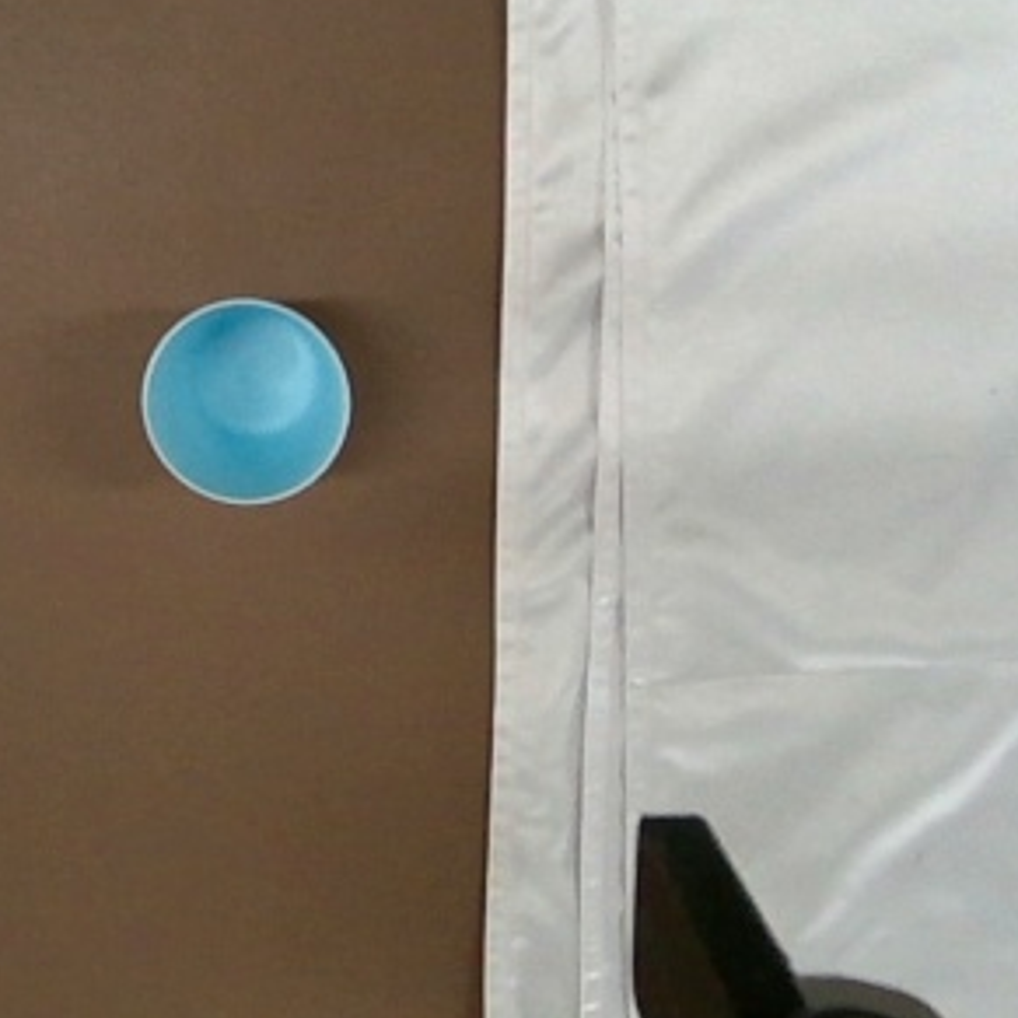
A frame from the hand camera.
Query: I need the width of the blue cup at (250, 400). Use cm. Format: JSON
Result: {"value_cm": 8.2}
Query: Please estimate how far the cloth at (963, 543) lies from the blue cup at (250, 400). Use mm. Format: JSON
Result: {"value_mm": 319}
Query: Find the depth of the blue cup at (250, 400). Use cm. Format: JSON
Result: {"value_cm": 58.2}
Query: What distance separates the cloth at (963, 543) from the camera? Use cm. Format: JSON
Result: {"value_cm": 59.2}
